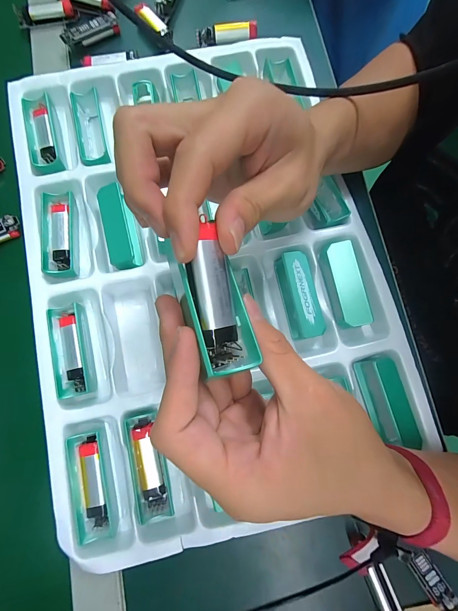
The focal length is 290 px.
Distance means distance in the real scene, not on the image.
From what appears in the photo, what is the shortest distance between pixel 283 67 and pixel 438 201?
0.215 m

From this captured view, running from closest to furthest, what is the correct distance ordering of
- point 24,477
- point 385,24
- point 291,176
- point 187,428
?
1. point 187,428
2. point 291,176
3. point 385,24
4. point 24,477

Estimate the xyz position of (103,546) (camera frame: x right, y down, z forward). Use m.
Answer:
(-0.098, 0.188, 0.217)

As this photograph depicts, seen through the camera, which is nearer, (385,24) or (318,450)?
(318,450)

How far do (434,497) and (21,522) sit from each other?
1008 mm

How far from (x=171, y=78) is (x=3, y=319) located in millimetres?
953

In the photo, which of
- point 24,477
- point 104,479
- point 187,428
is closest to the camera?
point 187,428

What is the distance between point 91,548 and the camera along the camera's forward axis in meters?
0.215

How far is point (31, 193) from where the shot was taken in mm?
275

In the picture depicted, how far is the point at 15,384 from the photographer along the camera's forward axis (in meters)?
0.914

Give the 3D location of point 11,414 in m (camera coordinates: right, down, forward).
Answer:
(-0.688, 0.345, 0.878)

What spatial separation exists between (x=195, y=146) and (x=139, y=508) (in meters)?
0.254

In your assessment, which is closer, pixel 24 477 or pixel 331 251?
pixel 331 251

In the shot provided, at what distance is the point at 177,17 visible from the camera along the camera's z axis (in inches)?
13.70

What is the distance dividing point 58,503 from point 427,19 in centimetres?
49.7

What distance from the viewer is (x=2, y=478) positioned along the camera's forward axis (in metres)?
0.784

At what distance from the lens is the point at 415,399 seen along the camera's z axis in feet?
0.856

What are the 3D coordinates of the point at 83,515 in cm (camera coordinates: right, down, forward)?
(-11.6, 16.7, 22.2)

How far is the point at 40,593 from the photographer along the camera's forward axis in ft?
2.101

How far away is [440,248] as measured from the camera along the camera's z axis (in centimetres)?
26.5

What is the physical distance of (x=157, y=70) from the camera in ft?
1.020

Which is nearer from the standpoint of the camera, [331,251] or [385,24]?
[331,251]

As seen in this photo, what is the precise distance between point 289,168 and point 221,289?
0.234ft
